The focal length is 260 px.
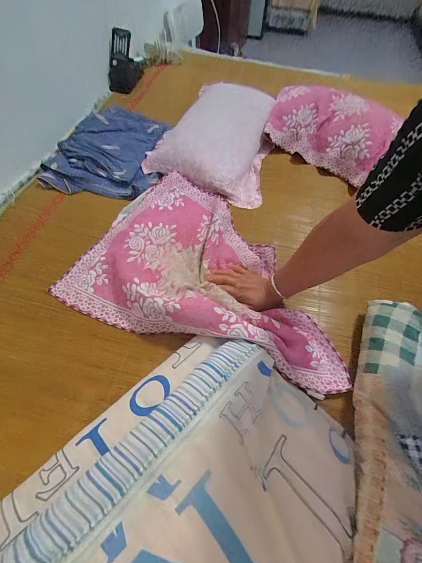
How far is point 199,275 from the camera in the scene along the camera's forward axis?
0.59 meters

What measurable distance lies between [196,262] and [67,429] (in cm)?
38.9

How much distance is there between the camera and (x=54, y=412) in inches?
17.38

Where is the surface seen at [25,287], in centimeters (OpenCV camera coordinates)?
(-38.5, 1.3, 54.8)

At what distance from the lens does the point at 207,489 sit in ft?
1.11

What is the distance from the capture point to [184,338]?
0.52m

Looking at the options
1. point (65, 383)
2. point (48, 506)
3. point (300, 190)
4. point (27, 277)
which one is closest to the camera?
point (48, 506)

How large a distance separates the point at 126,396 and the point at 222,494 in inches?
7.96

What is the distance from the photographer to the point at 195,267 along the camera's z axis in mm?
598

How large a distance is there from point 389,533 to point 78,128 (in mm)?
1078

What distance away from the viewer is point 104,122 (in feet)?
2.66

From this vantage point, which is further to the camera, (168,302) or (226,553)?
(168,302)

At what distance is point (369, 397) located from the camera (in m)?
0.43

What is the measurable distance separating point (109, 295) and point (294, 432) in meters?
0.43

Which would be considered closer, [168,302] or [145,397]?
[145,397]

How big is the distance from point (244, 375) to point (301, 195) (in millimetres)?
576

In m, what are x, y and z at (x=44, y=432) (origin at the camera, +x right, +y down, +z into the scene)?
(-0.268, 0.243, 0.425)

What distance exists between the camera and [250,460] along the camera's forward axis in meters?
0.37

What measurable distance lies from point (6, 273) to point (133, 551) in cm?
54.1

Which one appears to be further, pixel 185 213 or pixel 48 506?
pixel 185 213

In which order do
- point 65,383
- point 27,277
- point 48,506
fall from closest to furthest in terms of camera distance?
1. point 48,506
2. point 65,383
3. point 27,277

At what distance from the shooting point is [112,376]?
48.2cm

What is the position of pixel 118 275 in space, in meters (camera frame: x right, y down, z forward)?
(-0.189, -0.013, 0.542)
